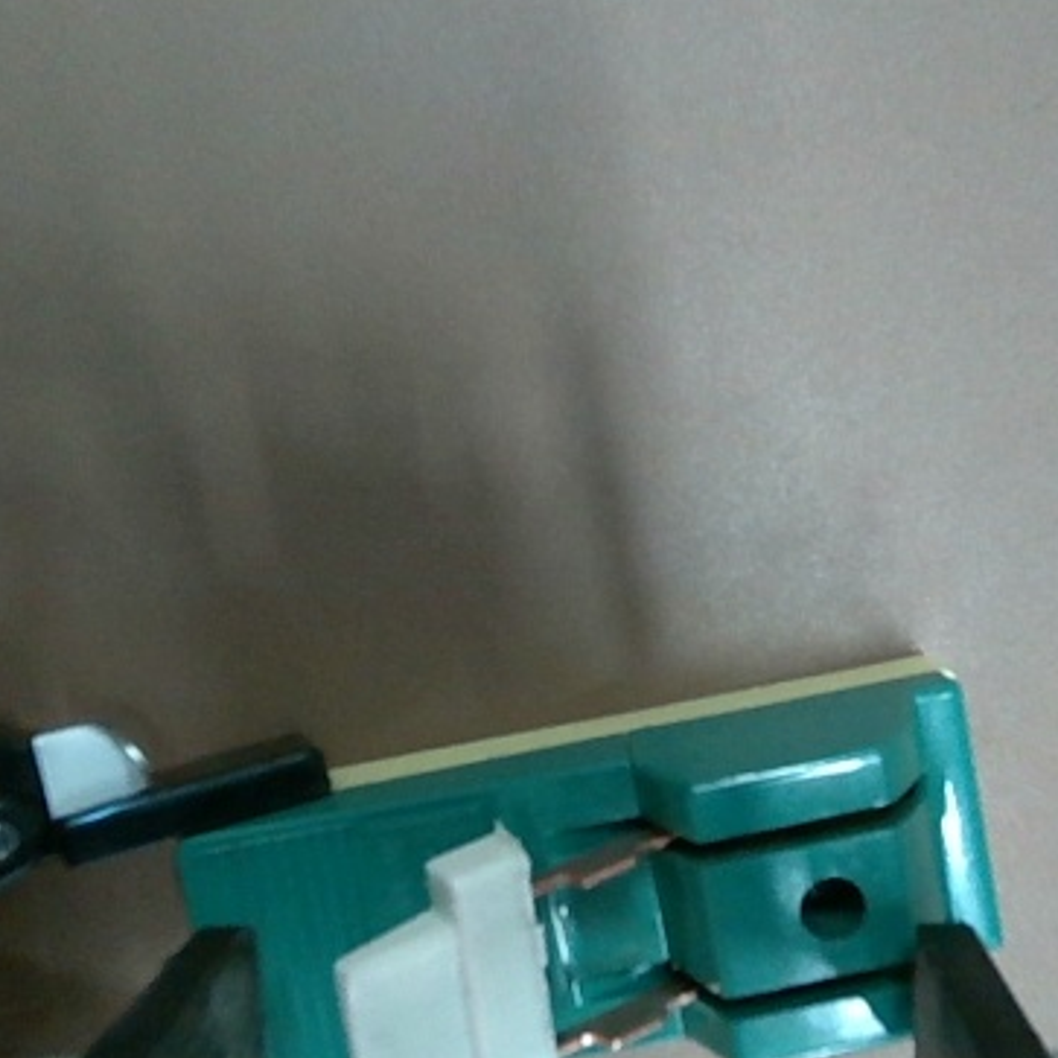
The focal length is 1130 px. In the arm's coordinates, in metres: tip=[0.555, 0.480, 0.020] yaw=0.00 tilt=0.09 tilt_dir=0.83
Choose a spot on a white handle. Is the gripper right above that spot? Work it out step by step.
White handle: at (447, 992)
Spot straight below the gripper: (583, 965)
Error right in the image ≈ -0.017 m
Error up in the image ≈ 0.007 m (measured parallel to the ground, though from here the point appears below the landing spot)
Image right, in the arm's axes = (cos(yaw), sin(yaw)) = (cos(0.00), sin(0.00)) = (1.000, 0.000)
Image up, in the arm's axes = (-sin(yaw), cos(yaw)) = (0.000, 1.000)
Move = error right · image right + error up · image up = -0.017 · (1.000, 0.000) + 0.007 · (0.000, 1.000) = (-0.017, 0.007) m
New position = tip + move = (0.555, 0.480) + (-0.017, 0.007) = (0.538, 0.487) m
Distance to move = √((-0.017)² + 0.007²) = 0.018 m
Lined up (within 0.02 m)? 0.018 < 0.02, so yes
